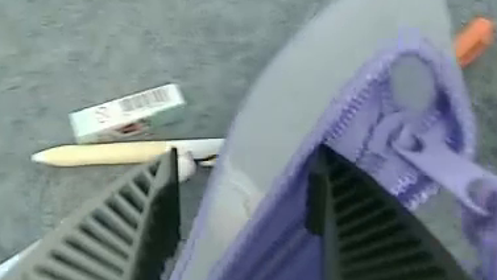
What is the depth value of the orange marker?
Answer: about 0.368m
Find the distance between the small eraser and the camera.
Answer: about 0.315m
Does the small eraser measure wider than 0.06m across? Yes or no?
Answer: no
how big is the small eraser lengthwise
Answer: about 0.060m
